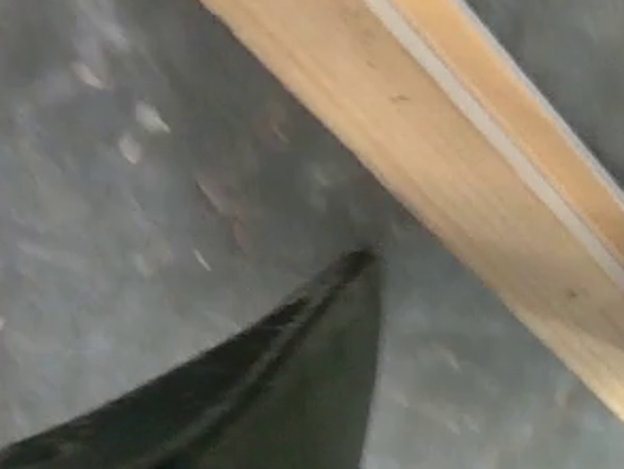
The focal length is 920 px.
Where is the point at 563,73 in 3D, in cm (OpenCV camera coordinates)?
(3.7, -2.4, 13.2)

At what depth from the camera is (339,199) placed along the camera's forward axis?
148mm

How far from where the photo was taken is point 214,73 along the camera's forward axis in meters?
0.139

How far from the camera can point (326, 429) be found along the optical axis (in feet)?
0.389

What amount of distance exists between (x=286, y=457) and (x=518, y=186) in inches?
1.73

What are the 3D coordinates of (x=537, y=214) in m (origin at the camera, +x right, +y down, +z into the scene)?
(0.030, -0.003, 0.121)

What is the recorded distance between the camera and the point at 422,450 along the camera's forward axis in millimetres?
177

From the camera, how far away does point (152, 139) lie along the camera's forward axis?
147 millimetres

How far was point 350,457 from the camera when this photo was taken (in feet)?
0.439

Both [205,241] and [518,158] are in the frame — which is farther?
[205,241]

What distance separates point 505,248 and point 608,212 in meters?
0.019

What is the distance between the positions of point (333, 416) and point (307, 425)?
0.036ft

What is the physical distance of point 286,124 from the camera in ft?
0.468

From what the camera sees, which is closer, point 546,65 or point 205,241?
point 546,65

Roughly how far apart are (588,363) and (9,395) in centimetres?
10.0

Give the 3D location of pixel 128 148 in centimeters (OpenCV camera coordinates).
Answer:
(-2.6, -1.3, 14.8)

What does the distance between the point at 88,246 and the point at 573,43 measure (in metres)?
0.083

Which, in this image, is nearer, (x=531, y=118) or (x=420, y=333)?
(x=531, y=118)

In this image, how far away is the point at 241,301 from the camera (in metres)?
0.162

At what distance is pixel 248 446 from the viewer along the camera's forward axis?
0.298 ft

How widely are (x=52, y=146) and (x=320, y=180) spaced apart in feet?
0.129
